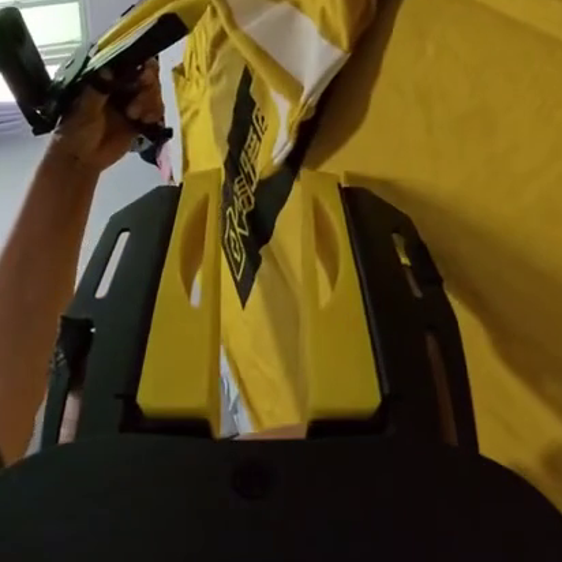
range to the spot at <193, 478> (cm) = 5.2
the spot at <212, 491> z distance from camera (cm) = 5.1
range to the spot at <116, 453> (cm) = 5.3
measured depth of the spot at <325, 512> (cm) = 5.0
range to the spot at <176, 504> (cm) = 5.0
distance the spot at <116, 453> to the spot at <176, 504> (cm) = 1.2
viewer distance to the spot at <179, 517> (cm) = 4.8
